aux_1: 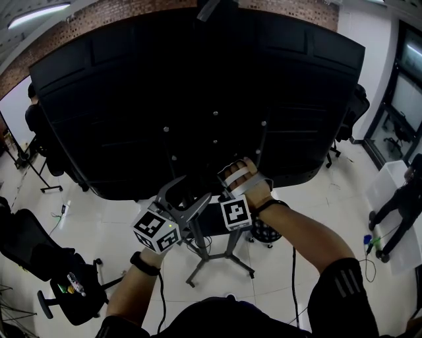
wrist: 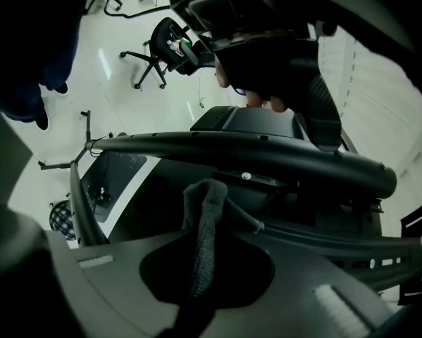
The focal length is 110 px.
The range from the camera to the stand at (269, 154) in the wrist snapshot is 0.121 m.
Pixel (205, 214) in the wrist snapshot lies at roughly 0.095 m from the camera.
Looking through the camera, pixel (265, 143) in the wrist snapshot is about 0.124 m away.
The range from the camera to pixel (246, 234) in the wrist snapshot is 0.073 m.
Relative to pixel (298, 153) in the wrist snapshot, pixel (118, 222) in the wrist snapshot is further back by 0.071 m.
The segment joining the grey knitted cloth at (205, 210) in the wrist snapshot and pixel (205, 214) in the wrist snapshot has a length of 0.004 m.
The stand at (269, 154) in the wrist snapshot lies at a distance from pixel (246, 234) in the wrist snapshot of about 0.093 m.
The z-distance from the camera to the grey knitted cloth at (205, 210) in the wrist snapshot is 0.098 m.
